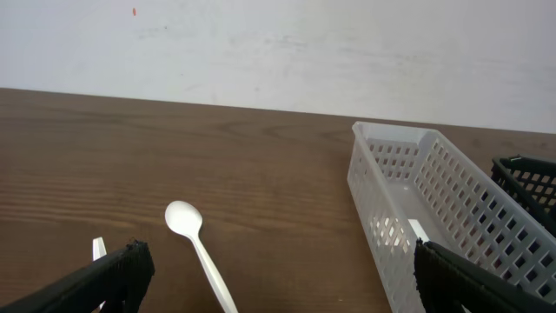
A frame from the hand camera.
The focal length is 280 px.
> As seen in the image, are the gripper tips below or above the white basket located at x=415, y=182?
Below.
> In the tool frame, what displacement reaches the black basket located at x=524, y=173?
327 millimeters right, 113 millimeters down and 259 millimeters forward.
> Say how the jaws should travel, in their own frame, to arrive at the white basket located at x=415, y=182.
199 millimeters right, 145 millimeters down and 288 millimeters forward.
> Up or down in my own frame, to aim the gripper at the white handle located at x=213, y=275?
Down.
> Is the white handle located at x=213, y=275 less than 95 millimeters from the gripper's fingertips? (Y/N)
N.
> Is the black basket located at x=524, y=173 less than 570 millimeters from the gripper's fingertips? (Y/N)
Y.
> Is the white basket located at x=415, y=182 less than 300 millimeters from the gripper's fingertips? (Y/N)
N.
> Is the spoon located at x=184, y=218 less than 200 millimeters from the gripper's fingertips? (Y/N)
N.
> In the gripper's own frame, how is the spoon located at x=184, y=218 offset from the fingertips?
110 millimeters left, 132 millimeters down and 186 millimeters forward.
